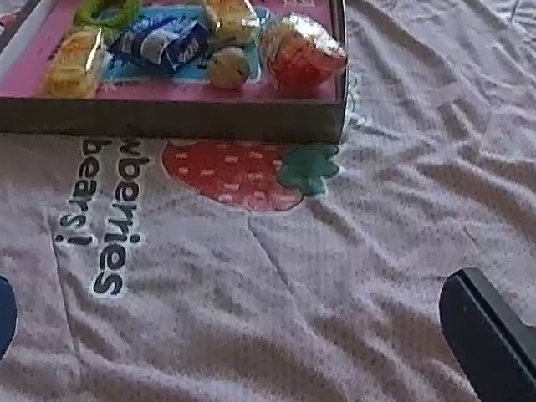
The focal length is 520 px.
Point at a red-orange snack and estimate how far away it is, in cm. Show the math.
Pixel: (303, 57)
Edges: (276, 18), (321, 84)
Size in pixels = √((321 − 276)² + (84 − 18)²) = 80 px
Real size ≈ 5.9 cm
Depth = focal length × real size / size in pixels = 520 × 5.9 / 80 = 38.4 cm
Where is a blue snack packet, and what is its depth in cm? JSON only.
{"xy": [159, 42], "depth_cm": 40.8}
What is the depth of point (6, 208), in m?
0.326
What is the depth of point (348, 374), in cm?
22.1
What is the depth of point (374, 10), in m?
0.468
